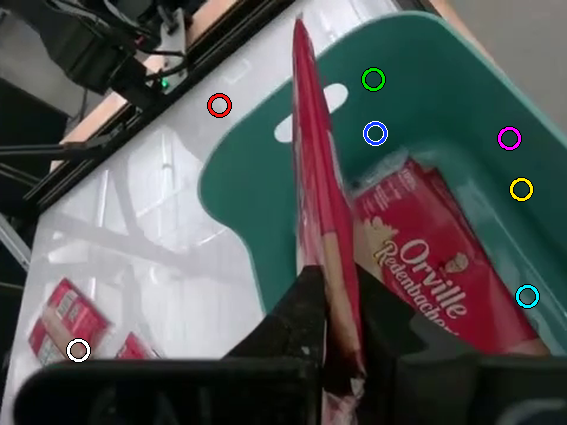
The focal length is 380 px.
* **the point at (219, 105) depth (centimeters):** 51.3
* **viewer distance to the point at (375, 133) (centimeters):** 29.0
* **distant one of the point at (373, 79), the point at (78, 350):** point at (78, 350)
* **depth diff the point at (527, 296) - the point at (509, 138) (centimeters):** 3.6
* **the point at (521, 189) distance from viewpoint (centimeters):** 21.3
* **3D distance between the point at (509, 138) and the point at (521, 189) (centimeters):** 4.0
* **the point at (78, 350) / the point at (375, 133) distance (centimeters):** 44.1
